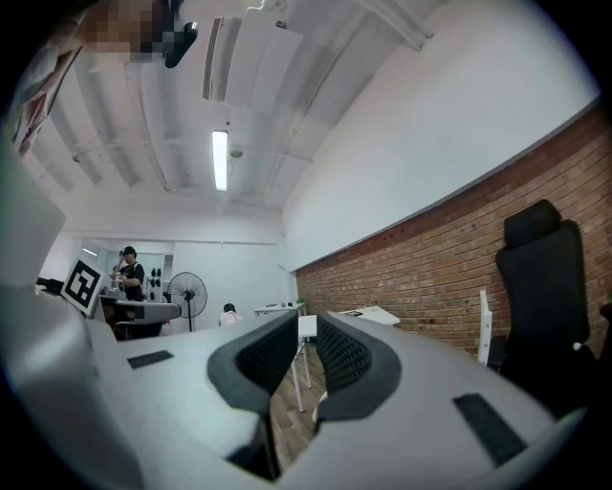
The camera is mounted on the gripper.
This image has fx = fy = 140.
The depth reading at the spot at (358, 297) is 5.0 feet.
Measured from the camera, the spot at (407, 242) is 3.4 feet away.
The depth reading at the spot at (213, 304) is 7.9 feet.
